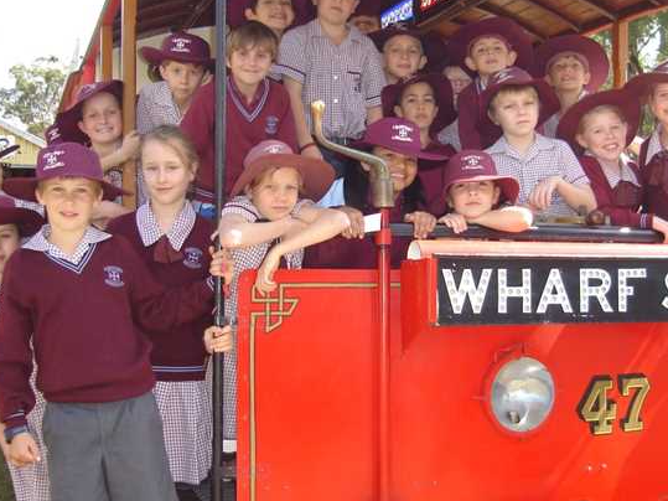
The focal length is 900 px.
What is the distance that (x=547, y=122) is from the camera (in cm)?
458

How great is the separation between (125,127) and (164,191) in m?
0.94

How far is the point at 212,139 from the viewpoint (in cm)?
354

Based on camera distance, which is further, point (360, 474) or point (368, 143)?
point (368, 143)

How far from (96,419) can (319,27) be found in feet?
8.00

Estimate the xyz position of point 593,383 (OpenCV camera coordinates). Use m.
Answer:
(0.93, 0.48, 3.18)

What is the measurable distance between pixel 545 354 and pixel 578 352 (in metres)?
0.14

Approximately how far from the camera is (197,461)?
128 inches

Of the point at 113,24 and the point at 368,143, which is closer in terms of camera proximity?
the point at 368,143

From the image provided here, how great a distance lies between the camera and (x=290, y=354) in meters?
2.84

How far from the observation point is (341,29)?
4.53 meters

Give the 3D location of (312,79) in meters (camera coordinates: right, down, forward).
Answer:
(-0.10, -0.84, 4.44)

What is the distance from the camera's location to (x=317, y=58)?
445cm

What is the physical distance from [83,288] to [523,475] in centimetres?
160

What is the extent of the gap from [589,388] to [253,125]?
5.43ft

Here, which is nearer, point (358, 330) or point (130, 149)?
point (358, 330)

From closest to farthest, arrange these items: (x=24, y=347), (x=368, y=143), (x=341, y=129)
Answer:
(x=24, y=347) < (x=368, y=143) < (x=341, y=129)

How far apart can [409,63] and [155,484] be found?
2593mm

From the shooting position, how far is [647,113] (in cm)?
1637

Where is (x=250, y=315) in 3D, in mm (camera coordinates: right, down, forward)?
(-255, 201, 2791)

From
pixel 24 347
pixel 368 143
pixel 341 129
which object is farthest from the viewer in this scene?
pixel 341 129

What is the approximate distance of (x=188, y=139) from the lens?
3187 mm

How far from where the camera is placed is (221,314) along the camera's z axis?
2.81 m
